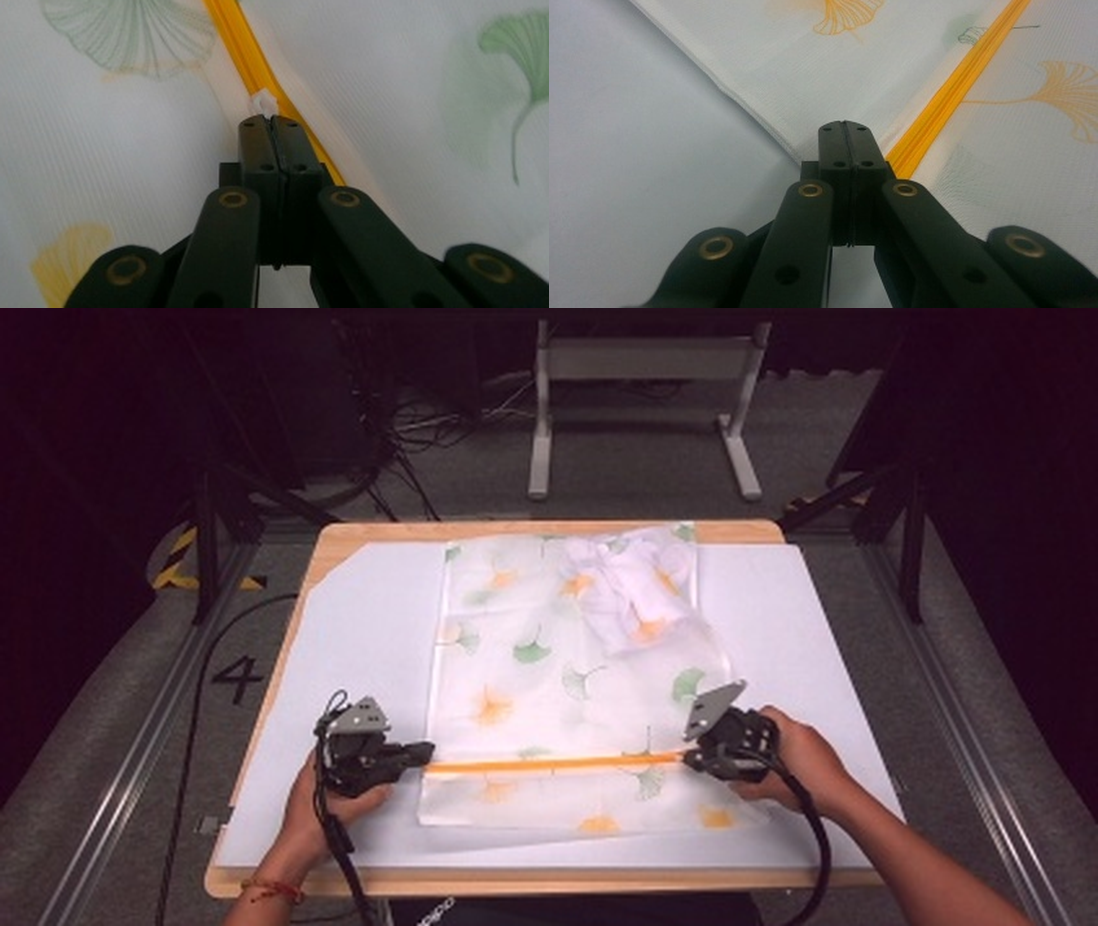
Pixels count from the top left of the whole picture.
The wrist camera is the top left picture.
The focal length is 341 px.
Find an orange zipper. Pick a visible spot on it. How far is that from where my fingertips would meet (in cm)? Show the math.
Where the fingertips would meet: at (265, 140), depth ≈ 11.2 cm
Orange zipper: at (221, 4), depth ≈ 12.5 cm
Forward = object depth − fingertip depth = 12.5 − 11.2 = 1.3 cm
Right of the fingertips ≈ -1.5 cm
Down from the fingertips ≈ -4.9 cm
Straight-line distance = √(forward² + right² + down²) = √(1.3² + (-1.5)² + (-4.9)²) = 5.3 cm
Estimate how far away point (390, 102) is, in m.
0.130
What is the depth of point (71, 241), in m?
0.114
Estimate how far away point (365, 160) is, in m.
0.128
